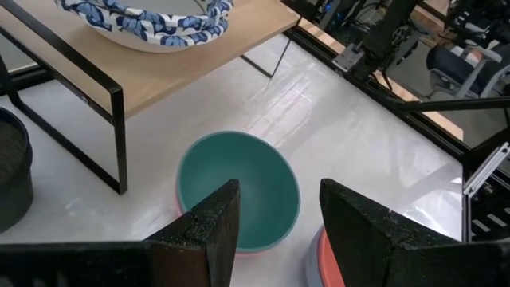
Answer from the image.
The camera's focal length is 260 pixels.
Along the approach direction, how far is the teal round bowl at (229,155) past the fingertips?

About 21.8cm.

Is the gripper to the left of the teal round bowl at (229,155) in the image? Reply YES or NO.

NO.

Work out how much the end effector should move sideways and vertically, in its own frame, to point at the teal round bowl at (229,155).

4.8cm left, 7.1cm down.

